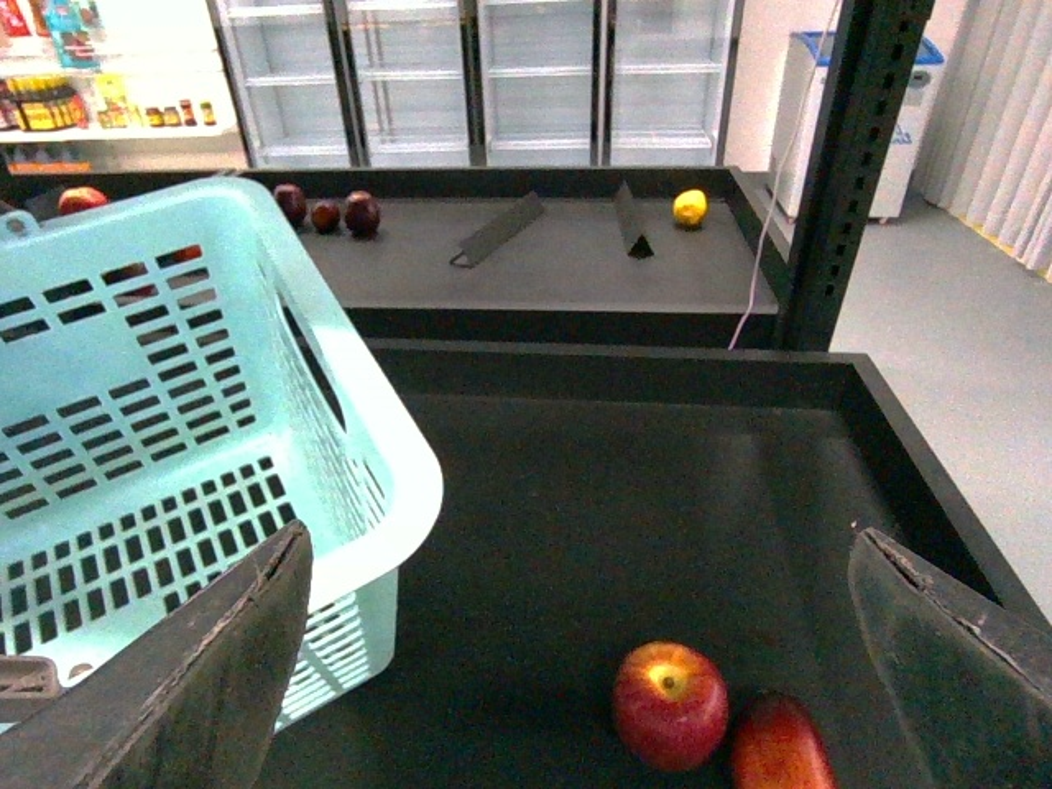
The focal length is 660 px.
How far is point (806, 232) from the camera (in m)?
0.77
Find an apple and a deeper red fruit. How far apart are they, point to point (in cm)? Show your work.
Apple: at (668, 704), depth ≈ 44.5 cm
Deeper red fruit: at (781, 747), depth ≈ 42.8 cm
Offset in the image plane ≈ 7.5 cm
Depth offset = 44.5 - 42.8 = 1.7 cm
Total distance = √(offset in the image plane² + depth offset²) = √(7.5² + 1.7²) = 7.7 cm
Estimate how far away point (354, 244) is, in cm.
129.8
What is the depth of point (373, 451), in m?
0.26
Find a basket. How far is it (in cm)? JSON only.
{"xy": [163, 378], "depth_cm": 42.2}
